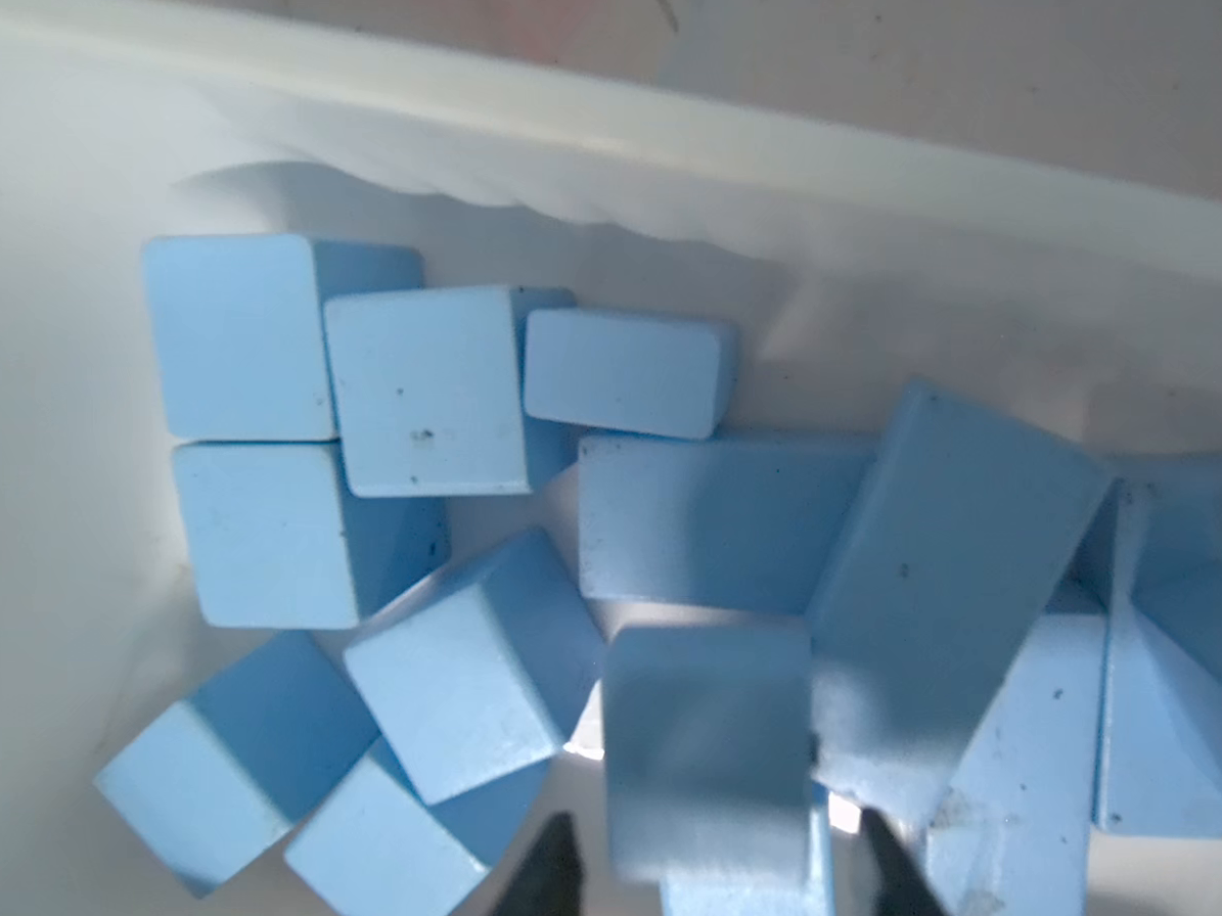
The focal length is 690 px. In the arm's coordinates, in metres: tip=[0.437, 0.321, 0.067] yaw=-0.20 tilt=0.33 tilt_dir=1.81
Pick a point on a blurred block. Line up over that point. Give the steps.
Blurred block: at (707, 747)
Where the gripper would land: (711, 802)
Gap right in the picture: about -0.001 m
Gap up in the picture: about 0.008 m
Picture right, in the arm's axes = (cos(yaw), sin(yaw)) = (cos(-0.20), sin(-0.20)) = (0.980, -0.199)
Picture up, in the arm's axes = (-sin(yaw), cos(yaw)) = (0.199, 0.980)
Move = gap right * picture right + gap up * picture up = -0.001 * (0.980, -0.199) + 0.008 * (0.199, 0.980) = (0.001, 0.008) m
Goal = tip + move = (0.437, 0.321) + (0.001, 0.008) = (0.438, 0.329) m
Length of the move = sqrt(0.001^2 + 0.008^2) = 0.008 m
Lined up to begin with (within 0.02 m)? 0.008 < 0.02, so yes
